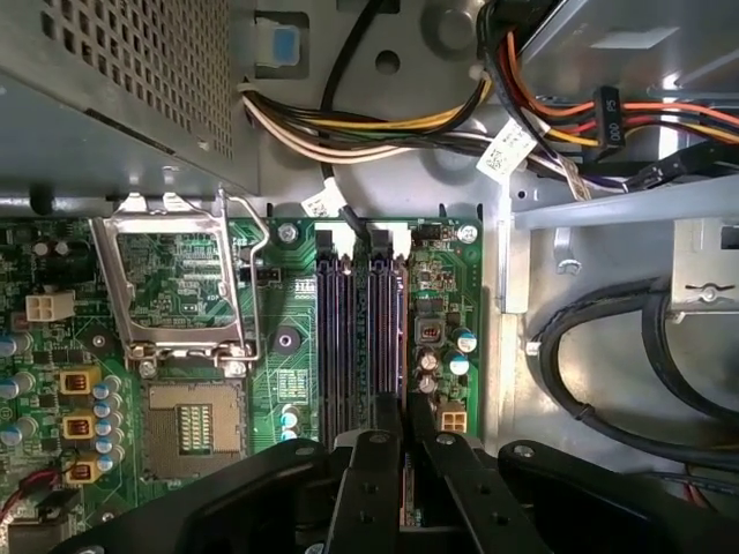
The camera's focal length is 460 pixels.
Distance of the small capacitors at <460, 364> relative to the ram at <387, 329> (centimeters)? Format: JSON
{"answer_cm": 3.5}

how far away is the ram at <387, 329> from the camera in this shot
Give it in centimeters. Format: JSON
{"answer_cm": 17.1}

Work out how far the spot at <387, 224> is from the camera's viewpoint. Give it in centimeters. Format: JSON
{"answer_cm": 17.5}

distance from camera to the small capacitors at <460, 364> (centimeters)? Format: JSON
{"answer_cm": 18.2}

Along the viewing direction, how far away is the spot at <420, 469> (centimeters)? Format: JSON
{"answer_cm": 12.2}

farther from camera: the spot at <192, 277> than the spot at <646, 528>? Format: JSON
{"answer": true}

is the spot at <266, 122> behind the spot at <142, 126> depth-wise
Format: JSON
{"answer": true}

